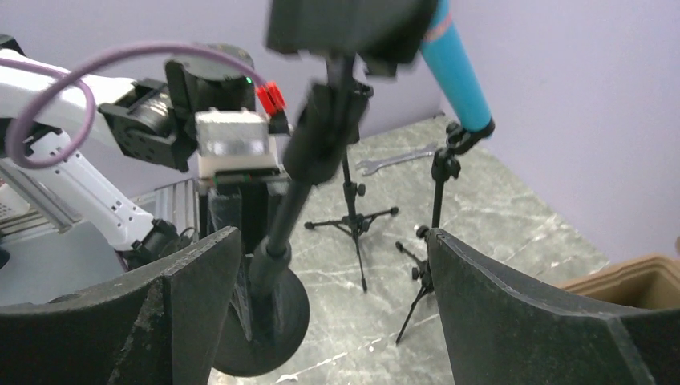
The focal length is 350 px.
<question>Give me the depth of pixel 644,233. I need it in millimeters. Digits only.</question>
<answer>538</answer>
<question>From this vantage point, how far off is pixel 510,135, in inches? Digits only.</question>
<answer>30.2</answer>
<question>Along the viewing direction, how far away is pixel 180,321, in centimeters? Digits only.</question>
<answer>9.5</answer>
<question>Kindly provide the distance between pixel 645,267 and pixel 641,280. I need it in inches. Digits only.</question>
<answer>0.8</answer>
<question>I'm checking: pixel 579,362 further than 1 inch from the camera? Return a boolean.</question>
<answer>True</answer>
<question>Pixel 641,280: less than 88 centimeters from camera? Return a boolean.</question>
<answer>True</answer>
